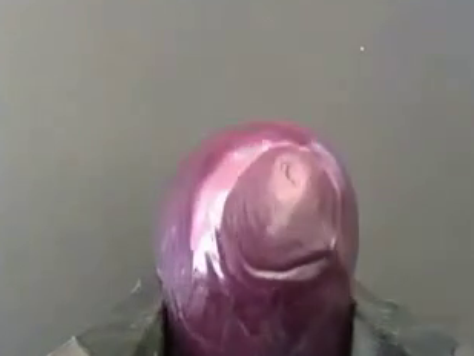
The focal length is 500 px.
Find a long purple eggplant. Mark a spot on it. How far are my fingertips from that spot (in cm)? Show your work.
Where the fingertips would meet: pixel (251, 298), depth: about 11.0 cm
Long purple eggplant: pixel (256, 230), depth: about 7.5 cm
Forward = object depth - fingertip depth = 7.5 - 11.0 = -3.5 cm
Right of the fingertips: about -0.2 cm
Down from the fingertips: about -1.6 cm
Distance = sqrt(forward^2 + right^2 + down^2) = sqrt((-3.5)^2 + (-0.2)^2 + (-1.6)^2) = 3.9 cm
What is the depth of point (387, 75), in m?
0.158
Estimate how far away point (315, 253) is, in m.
0.076
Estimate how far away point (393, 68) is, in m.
0.158
